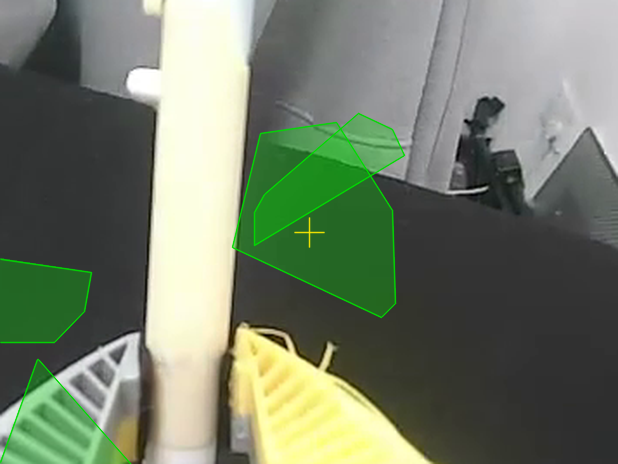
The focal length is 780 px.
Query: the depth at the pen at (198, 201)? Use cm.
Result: 11.9
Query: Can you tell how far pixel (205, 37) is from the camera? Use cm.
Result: 11.2
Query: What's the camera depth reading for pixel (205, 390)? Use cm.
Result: 12.8
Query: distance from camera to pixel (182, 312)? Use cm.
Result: 12.3
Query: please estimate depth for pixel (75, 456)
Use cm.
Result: 9.6
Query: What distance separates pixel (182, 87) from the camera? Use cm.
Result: 11.4
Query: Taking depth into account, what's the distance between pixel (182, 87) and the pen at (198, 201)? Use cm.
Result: 1.8
